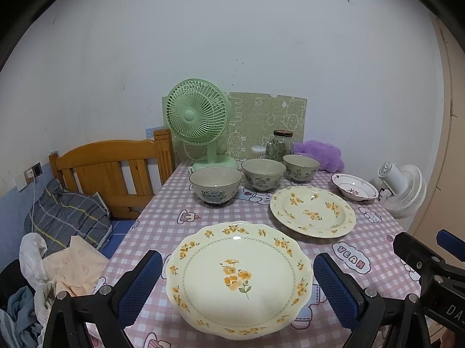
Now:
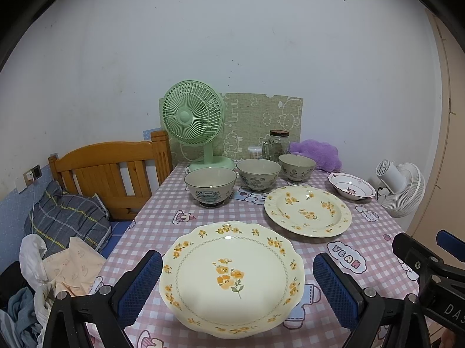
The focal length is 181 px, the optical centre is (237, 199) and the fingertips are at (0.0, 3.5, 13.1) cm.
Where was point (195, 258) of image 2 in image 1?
[202, 258]
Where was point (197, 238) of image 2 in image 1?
[203, 238]
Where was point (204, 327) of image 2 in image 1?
[213, 329]
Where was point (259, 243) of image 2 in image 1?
[266, 243]
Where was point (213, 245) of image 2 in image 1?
[220, 245]
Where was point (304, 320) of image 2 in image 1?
[312, 320]
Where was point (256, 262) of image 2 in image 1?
[263, 263]
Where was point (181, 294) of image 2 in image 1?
[188, 295]
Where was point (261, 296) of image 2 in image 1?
[269, 297]
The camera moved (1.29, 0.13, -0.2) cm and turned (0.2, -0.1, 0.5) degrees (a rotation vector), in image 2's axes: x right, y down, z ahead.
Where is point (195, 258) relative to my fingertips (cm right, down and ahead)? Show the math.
In image 1: (202, 258)
Lens distortion: small
With the camera's turn undone = (202, 258) rotated by (-0.2, 0.1, -0.5) degrees = (203, 259)
Parallax in x = 203 − 195 = 8 px, too small to triangulate
Depth by eye ≈ 28.9 cm
Right of the camera ≈ -7.0 cm
Down from the camera ≈ 9.8 cm
Offset = (right, down, depth) − fingertips = (-7.0, 9.8, 28.9) − (0.0, 3.5, 13.1) = (-7.0, 6.3, 15.8) cm
If I closed now, would that point be between the fingertips? no
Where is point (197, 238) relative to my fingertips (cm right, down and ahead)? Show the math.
In image 1: (203, 238)
Lens distortion: small
With the camera's turn undone = (203, 238) rotated by (-0.2, 0.1, -0.5) degrees = (204, 239)
Parallax in x = 204 − 197 = 7 px, too small to triangulate
Depth by eye ≈ 31.1 cm
Right of the camera ≈ -7.0 cm
Down from the camera ≈ 6.9 cm
Offset = (right, down, depth) − fingertips = (-7.0, 6.9, 31.1) − (0.0, 3.5, 13.1) = (-7.0, 3.4, 18.0) cm
If I closed now, would that point be between the fingertips? no
